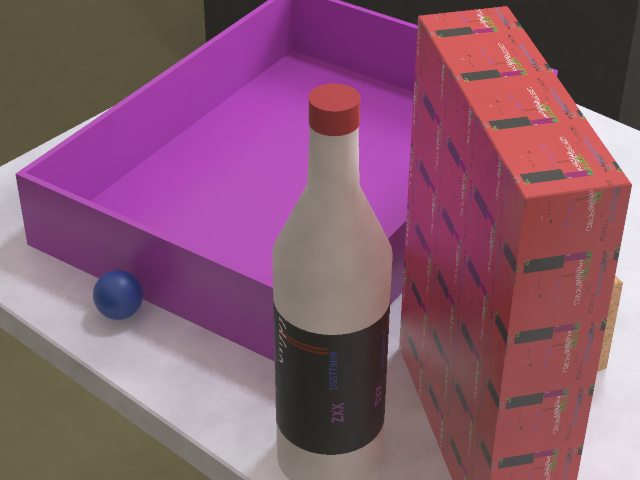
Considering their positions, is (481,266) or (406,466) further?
(406,466)

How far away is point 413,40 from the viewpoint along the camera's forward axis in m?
1.294

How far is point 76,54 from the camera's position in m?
2.759

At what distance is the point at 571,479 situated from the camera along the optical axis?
0.858m

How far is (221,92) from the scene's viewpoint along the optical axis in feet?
4.276

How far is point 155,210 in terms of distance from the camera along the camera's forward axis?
3.846ft

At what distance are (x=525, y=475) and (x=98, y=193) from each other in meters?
0.514

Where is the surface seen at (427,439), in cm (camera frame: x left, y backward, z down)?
(-7.8, -96.3, 14.5)

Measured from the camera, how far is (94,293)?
41.20 inches

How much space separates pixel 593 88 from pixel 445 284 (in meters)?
1.194

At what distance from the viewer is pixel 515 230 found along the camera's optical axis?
723 mm

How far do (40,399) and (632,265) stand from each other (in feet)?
3.649

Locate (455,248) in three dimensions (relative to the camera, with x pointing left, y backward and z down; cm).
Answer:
(-8.6, -84.4, 0.5)

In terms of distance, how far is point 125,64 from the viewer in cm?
272.9

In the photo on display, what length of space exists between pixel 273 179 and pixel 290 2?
237 mm

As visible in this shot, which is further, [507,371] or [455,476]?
[455,476]

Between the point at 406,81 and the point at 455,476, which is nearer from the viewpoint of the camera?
the point at 455,476
